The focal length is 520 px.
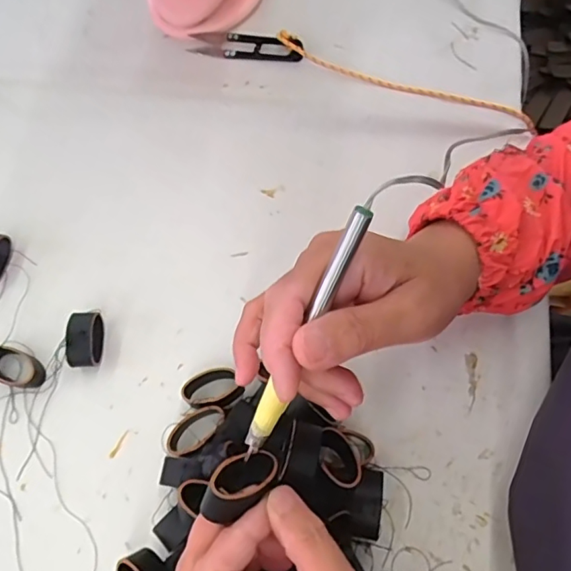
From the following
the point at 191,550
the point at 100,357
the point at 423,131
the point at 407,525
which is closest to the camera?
the point at 191,550

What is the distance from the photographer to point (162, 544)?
1.001 feet

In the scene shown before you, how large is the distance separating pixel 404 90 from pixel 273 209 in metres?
0.147

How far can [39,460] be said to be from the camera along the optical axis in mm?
343

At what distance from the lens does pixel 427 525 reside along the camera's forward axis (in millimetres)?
316

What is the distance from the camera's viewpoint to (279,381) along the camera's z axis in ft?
0.717

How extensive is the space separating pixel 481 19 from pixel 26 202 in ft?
1.332

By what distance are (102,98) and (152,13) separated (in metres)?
0.091

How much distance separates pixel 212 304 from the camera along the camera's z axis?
0.375 metres

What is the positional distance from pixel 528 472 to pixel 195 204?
0.287 meters

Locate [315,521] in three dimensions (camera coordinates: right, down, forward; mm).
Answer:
(14, 108, 237)

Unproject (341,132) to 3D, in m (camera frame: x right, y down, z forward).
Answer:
(0.045, -0.123, 0.414)

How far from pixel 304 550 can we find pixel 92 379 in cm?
20.0

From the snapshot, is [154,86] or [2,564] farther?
[154,86]

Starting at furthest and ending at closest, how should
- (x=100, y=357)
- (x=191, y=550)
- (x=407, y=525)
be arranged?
(x=100, y=357)
(x=407, y=525)
(x=191, y=550)

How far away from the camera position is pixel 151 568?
11.61 inches

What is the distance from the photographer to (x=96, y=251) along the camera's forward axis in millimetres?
391

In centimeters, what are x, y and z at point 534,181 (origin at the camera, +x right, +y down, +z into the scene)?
(14.8, -6.2, 30.7)

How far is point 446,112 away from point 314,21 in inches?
6.26

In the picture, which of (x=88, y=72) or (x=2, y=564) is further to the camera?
(x=88, y=72)

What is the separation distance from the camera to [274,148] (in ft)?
1.354

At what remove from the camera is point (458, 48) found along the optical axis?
437mm

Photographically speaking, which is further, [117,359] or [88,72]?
[88,72]
